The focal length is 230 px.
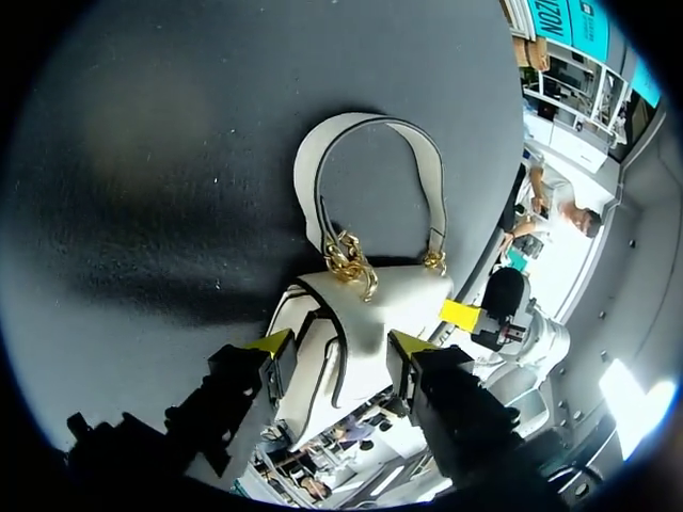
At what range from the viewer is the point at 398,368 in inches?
3.44

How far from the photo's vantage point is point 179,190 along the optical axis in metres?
0.062

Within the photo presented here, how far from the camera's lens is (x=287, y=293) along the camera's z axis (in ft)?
0.392

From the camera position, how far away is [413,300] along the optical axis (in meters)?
0.155

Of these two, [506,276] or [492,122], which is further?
[506,276]

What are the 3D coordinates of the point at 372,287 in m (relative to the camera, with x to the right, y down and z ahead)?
(0.018, 0.019, 0.128)

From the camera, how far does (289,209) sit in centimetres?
9.9

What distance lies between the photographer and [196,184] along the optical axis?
0.216ft

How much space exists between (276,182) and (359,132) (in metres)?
0.048

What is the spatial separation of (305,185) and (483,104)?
0.230 metres

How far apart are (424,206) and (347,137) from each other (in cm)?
10.9

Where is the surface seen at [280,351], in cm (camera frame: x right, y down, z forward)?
(-2.6, 4.1, 8.7)

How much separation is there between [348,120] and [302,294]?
0.292 ft

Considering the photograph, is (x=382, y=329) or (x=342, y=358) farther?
(x=382, y=329)

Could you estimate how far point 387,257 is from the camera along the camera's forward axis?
18.4cm

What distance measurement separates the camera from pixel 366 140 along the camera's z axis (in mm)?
106

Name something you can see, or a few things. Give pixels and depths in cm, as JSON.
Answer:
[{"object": "white handle strap", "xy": [368, 120], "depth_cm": 8.5}]

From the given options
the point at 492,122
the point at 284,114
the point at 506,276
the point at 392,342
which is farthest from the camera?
the point at 506,276
